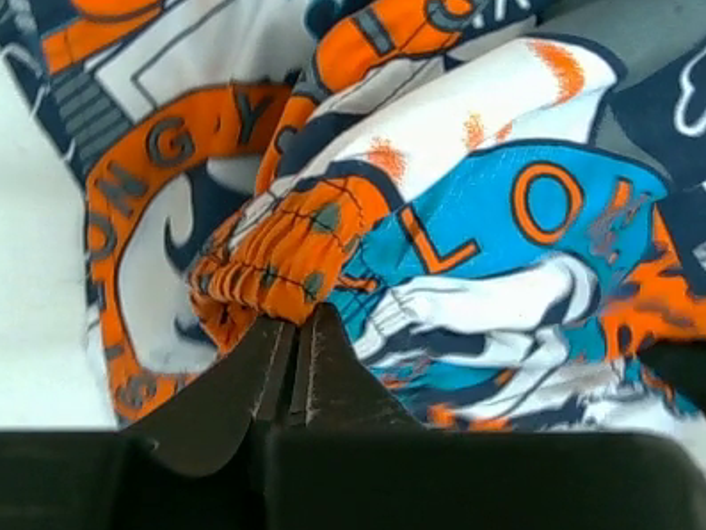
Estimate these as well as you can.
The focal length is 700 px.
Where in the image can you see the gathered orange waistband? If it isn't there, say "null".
(285, 256)
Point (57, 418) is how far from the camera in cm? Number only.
32.9
